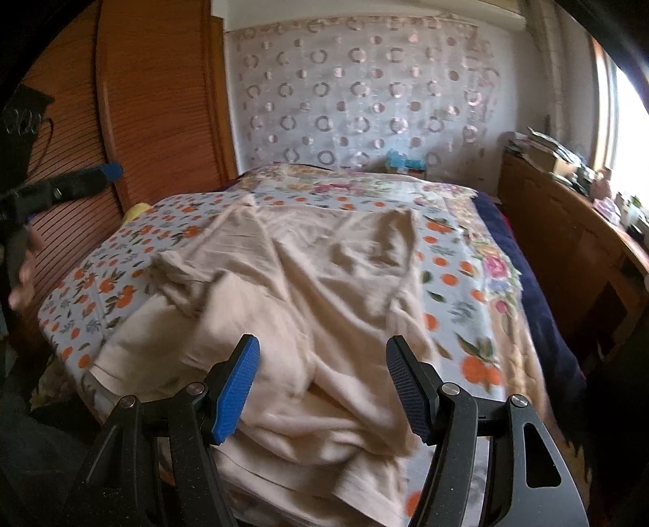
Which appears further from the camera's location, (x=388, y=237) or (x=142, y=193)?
(x=142, y=193)

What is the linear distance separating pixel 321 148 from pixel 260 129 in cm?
60.5

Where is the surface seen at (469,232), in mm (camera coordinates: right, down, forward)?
(574, -178, 865)

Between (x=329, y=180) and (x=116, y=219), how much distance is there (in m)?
1.086

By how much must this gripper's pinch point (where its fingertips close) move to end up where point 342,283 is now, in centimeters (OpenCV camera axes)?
(1.6, -3.0, 10.6)

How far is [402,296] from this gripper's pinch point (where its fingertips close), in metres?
0.110

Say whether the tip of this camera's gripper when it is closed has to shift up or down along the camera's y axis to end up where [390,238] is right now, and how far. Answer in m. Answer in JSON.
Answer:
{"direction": "up", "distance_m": 0.085}

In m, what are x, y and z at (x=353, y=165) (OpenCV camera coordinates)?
(0.251, -0.964, 2.022)

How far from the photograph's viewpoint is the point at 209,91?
0.995 metres

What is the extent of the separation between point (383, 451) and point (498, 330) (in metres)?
0.588

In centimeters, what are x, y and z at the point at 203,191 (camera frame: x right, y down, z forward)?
(-65.3, -46.9, 120.6)

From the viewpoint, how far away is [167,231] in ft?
1.346

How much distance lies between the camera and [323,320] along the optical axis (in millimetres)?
202

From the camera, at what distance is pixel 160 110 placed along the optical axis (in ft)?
2.476

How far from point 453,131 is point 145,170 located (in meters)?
2.087

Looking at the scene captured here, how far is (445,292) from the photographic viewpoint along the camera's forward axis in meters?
0.248

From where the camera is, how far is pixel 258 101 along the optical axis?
178.5 cm

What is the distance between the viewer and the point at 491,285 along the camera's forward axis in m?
0.633

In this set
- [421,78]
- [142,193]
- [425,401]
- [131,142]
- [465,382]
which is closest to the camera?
[425,401]

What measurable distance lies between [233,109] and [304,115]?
2.292ft

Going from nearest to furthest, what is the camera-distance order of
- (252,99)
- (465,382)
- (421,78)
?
1. (465,382)
2. (421,78)
3. (252,99)

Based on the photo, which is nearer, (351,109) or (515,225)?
(515,225)

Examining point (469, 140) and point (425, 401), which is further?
point (469, 140)

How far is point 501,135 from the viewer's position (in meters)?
1.452

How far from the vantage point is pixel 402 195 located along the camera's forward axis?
1161mm

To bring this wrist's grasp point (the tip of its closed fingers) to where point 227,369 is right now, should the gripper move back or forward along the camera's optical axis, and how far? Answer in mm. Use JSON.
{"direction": "back", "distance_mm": 42}
